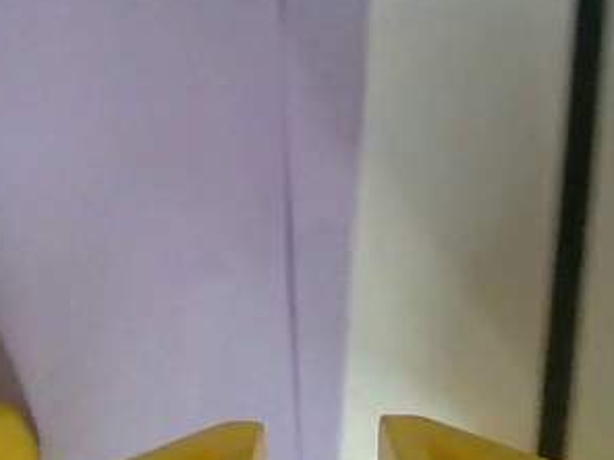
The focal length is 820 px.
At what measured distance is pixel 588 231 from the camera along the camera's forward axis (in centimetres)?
8.7

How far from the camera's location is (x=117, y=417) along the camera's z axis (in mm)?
154

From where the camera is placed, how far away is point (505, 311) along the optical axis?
96mm

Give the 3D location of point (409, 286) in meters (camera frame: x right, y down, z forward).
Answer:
(0.013, 0.007, 0.105)

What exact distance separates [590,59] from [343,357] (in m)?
0.053

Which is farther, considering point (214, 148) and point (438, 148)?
point (214, 148)

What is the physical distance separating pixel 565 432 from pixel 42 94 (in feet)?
0.391

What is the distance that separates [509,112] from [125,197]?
0.259ft

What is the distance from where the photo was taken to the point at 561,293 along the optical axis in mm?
90

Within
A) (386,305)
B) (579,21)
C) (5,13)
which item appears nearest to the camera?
(579,21)

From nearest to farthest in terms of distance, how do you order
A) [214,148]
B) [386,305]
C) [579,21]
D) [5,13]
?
[579,21], [386,305], [214,148], [5,13]

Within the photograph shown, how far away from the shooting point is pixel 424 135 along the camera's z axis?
100 millimetres

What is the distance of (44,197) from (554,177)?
0.111 m

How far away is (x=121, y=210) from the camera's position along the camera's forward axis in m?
0.149

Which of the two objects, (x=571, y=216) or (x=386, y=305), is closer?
(x=571, y=216)

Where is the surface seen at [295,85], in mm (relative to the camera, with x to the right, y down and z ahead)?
(-2, -20, 115)

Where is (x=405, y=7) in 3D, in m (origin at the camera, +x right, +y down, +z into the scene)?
(0.012, -0.028, 0.099)

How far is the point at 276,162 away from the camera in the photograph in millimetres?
120

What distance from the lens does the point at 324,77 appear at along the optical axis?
0.111 m

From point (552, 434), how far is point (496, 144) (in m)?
0.033

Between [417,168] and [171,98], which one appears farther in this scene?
[171,98]

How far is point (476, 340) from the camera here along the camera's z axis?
0.326 ft
